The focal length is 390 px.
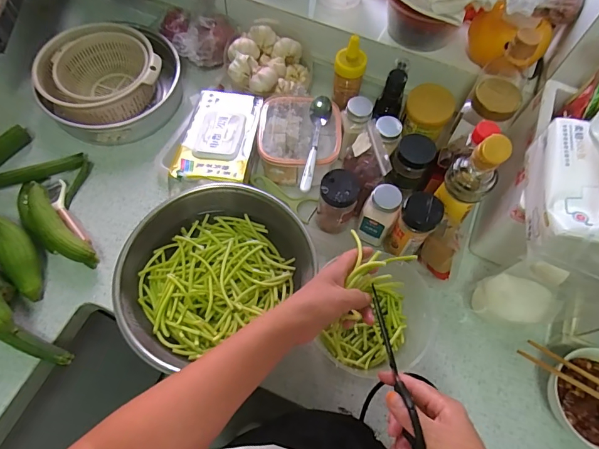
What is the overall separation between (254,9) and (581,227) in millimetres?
698

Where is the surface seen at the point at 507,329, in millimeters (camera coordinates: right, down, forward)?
(316, 160, 602)

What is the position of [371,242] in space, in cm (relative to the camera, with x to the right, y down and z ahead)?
(11.8, 3.0, 64.4)

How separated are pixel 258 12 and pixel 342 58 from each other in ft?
0.90

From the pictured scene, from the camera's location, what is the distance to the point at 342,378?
1.846ft

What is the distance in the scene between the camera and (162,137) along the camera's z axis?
2.392 ft

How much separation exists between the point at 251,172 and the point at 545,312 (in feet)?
1.65

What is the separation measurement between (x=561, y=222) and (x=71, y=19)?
3.420 ft

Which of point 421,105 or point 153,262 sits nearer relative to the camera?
point 153,262

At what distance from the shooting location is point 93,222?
0.66 meters

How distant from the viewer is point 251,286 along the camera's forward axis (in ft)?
1.80

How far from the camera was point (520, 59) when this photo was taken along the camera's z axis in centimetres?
55.8

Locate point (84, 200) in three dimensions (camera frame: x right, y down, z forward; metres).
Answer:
(-0.372, -0.042, 0.680)

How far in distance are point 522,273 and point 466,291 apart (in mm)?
135

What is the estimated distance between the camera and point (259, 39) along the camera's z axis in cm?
72.5

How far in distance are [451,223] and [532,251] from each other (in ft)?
0.39

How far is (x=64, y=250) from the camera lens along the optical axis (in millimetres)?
592

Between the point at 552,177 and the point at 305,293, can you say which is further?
the point at 552,177

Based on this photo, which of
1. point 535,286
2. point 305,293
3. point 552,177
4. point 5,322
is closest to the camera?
point 305,293

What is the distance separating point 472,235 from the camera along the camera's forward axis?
0.66 m

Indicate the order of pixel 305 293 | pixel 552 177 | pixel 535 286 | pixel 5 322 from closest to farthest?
pixel 305 293 → pixel 552 177 → pixel 5 322 → pixel 535 286

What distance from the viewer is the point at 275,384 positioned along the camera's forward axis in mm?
558
